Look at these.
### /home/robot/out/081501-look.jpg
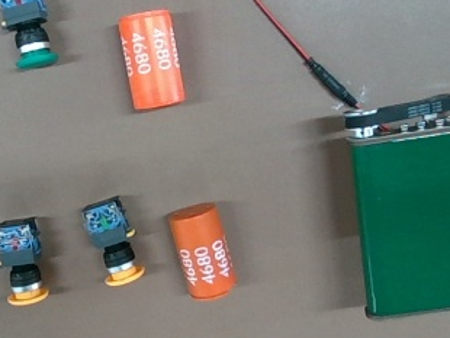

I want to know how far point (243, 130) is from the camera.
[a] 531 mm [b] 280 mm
a
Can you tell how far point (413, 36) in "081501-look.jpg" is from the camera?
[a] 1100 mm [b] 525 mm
b
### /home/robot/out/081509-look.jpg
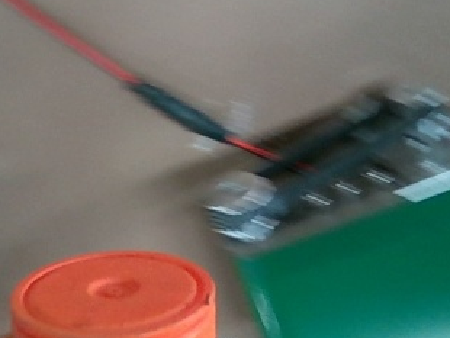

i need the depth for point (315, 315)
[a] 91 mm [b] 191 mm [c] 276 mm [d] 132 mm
c
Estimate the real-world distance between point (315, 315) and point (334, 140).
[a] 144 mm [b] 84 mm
b
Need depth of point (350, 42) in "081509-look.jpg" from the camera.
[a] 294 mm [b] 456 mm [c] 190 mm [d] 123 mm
a
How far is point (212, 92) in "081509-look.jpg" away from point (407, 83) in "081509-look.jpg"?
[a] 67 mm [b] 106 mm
b
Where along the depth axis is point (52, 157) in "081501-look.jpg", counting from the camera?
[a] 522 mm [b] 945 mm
a
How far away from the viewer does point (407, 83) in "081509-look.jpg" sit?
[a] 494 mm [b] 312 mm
b
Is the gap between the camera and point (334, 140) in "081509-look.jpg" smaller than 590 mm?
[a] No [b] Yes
b
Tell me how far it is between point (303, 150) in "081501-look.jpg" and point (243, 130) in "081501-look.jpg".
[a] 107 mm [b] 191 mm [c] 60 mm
c
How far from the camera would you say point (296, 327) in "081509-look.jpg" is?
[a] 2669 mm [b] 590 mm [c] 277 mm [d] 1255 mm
c
